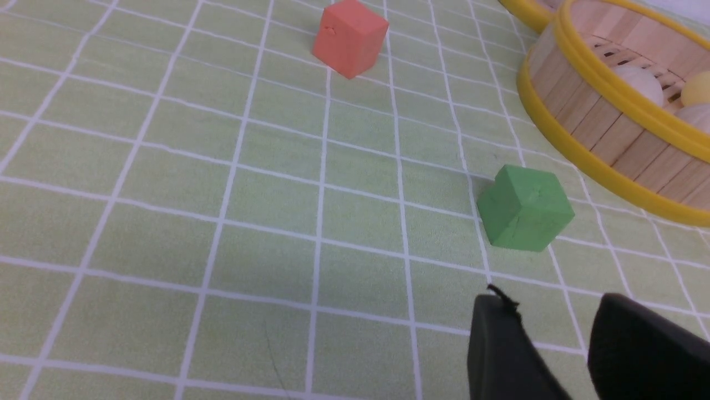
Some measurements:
Q: If this photo were printed on thin paper and viewed from the back against a light, which side would the basket at (599,128) be on, left or right?
A: left
Q: Taking x to grow rightward, would the offset dx = x_centre - x_object for the green cube at (525,208) be positive or negative?
A: negative
